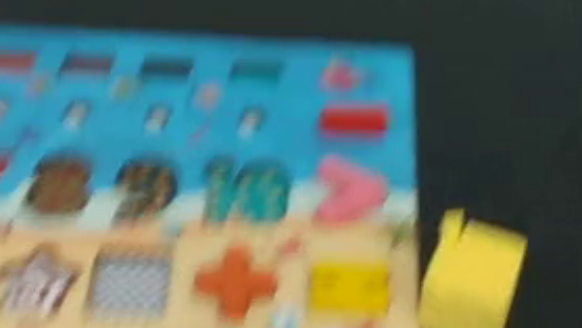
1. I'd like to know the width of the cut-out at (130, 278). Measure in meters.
Somewhere near 0.032 m.
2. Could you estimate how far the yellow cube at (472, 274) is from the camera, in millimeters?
Roughly 498 mm from the viewpoint.
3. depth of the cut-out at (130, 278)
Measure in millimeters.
Estimated at 522 mm.
